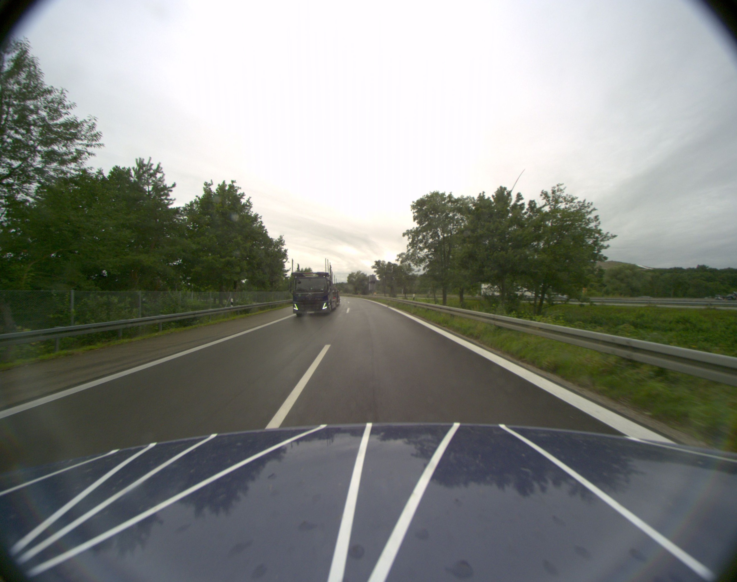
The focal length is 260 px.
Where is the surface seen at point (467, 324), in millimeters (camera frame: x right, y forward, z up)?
(3793, 10094, -1201)

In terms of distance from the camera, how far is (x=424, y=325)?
12420mm

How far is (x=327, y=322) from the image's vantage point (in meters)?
14.2

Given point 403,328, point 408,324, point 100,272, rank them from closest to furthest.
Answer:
point 403,328 → point 408,324 → point 100,272

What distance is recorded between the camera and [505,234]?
14550 mm

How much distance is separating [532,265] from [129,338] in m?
19.3

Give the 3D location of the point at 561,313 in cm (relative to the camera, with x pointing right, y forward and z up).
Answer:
(2406, 3255, -250)

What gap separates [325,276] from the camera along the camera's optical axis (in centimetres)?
1844

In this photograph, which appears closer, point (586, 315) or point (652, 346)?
point (652, 346)

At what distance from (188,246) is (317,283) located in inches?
337

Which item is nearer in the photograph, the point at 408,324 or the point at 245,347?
the point at 245,347

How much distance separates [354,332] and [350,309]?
12.9m

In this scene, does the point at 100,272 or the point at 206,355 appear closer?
the point at 206,355

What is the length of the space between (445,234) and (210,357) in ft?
76.9

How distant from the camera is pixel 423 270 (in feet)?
93.8

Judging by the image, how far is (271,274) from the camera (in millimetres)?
36209

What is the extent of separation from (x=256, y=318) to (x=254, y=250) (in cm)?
1256

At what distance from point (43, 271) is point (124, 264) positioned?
26.7 feet

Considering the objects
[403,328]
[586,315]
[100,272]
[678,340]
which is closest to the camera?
[403,328]

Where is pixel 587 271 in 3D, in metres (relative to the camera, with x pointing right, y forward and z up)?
(15.61, 18.57, 1.57)

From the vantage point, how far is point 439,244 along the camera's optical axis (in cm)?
2643

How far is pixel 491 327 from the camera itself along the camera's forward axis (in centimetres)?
787

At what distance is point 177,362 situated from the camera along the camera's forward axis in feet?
22.4
